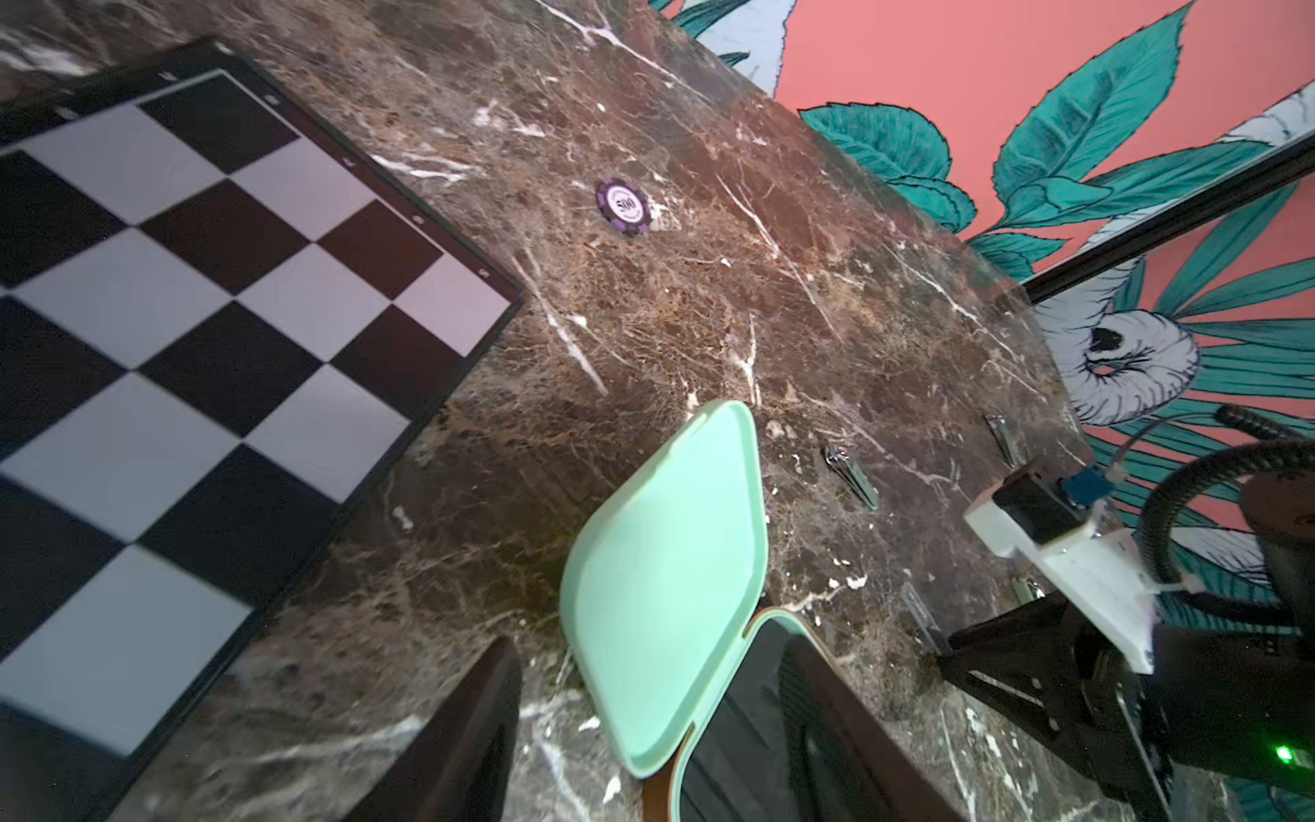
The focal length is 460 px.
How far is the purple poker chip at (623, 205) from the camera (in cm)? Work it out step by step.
Actual size ≈ 4.0 cm
Endpoints: (600, 182), (647, 229)
Size in pixels = √((647 − 600)² + (229 − 182)²) = 66 px
Distance from the camera = focal length × actual size / size in pixels = 460 × 4.0 / 66 = 27.9 cm
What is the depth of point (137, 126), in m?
0.147
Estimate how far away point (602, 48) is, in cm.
35.7
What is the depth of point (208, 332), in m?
0.138
